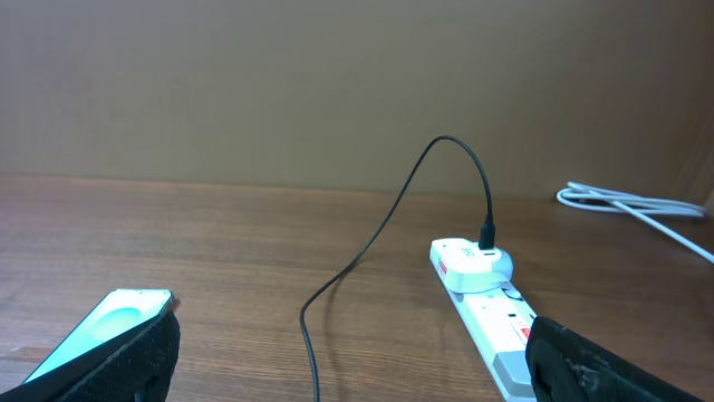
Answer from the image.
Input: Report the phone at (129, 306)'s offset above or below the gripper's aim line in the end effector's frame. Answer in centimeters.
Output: 17.1 cm down
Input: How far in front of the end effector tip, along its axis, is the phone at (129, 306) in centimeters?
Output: 20.6 cm
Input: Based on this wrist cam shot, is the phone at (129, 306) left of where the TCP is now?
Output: yes
